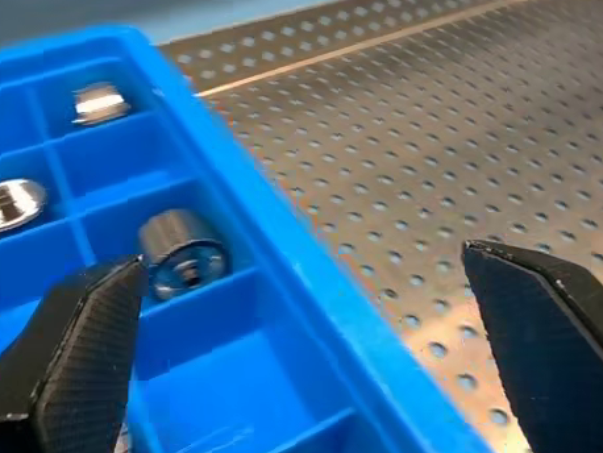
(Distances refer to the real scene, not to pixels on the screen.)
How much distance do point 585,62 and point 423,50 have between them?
0.424ft

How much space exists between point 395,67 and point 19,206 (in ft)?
1.018

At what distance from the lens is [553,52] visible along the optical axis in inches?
17.45

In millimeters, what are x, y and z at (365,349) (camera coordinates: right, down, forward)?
(17, 33, 144)

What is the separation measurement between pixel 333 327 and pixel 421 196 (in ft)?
0.612

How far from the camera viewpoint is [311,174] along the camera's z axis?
1.070ft

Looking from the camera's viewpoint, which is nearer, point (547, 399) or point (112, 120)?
point (547, 399)

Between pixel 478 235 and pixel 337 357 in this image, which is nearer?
pixel 337 357

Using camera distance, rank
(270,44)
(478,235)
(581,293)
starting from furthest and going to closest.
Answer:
(270,44) → (478,235) → (581,293)

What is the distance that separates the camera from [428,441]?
0.128 m

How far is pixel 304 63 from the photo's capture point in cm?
41.6

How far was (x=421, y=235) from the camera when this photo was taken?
0.297 meters

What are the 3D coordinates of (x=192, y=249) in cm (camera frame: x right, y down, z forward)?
(-4.2, 0.9, 19.7)

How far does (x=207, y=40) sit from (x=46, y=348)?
1.095ft

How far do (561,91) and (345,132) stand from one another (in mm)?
175

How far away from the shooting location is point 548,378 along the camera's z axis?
0.081 metres

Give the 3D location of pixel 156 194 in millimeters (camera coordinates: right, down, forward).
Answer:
(-59, -13, 207)

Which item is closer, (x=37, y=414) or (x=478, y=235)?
(x=37, y=414)

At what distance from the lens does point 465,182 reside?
0.329 metres

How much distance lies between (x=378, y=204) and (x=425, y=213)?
0.091 ft

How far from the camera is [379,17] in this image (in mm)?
435

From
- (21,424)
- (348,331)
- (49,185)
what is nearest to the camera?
(21,424)

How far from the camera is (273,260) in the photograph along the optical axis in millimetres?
173
